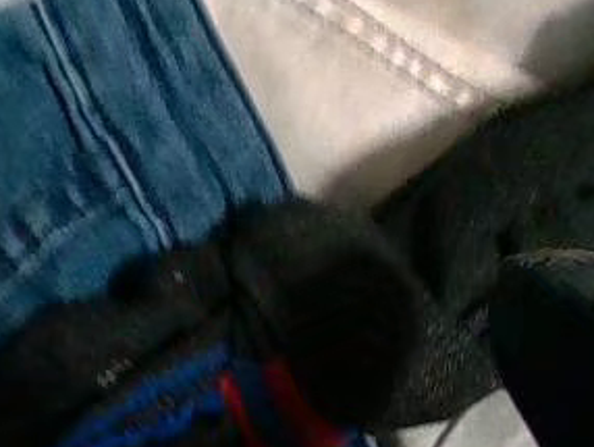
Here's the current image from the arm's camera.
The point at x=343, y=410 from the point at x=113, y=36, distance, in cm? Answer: 7.7 cm
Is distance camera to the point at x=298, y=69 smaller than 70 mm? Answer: no
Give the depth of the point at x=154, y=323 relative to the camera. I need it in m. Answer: 0.133 m
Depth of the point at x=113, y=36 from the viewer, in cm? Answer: 15.2 cm
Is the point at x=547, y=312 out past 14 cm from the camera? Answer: no
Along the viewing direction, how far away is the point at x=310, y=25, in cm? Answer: 18.4 cm
